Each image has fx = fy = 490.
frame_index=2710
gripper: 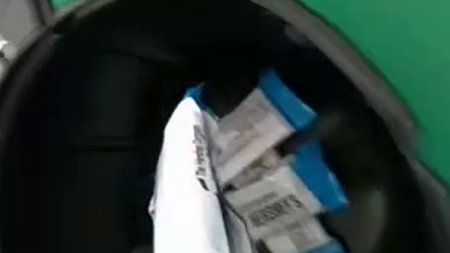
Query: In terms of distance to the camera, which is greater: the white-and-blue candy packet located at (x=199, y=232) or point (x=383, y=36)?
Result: point (x=383, y=36)
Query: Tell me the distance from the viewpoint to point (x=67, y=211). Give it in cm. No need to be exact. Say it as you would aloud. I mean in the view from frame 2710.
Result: twenty-two centimetres
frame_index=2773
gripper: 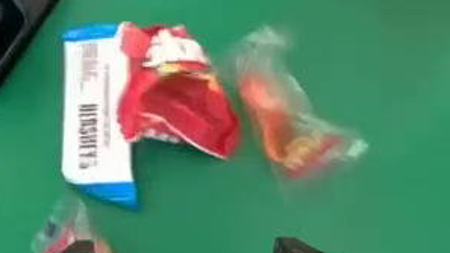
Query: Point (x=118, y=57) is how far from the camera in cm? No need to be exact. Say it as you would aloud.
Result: twenty-two centimetres
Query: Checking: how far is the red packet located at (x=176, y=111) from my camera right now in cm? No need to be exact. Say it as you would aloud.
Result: twenty centimetres
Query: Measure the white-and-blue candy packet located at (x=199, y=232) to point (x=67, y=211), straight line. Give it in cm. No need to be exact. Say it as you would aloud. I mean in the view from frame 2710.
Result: seventeen centimetres
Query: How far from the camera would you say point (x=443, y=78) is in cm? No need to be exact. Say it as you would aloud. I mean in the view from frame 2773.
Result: twenty-four centimetres
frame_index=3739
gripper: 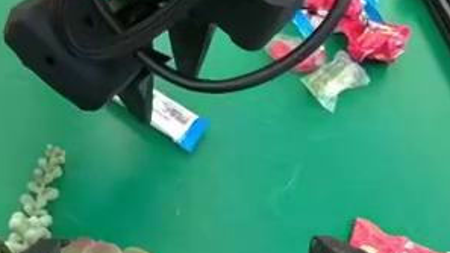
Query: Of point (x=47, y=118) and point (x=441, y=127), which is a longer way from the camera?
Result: point (x=441, y=127)
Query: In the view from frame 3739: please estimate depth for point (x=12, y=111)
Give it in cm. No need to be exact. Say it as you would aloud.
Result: thirty-four centimetres
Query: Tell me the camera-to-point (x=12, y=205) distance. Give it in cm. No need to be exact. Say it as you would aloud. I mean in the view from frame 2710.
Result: twenty centimetres
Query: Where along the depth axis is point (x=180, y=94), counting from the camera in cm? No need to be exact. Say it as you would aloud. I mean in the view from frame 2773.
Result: twenty centimetres
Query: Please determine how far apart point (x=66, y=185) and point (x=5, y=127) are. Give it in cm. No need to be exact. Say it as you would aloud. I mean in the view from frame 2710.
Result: five centimetres
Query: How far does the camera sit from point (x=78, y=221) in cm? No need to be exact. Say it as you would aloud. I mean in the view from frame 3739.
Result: thirty-one centimetres
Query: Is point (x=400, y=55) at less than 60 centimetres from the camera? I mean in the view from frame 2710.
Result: yep
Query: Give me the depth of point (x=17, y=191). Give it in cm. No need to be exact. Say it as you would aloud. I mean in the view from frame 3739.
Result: thirty centimetres
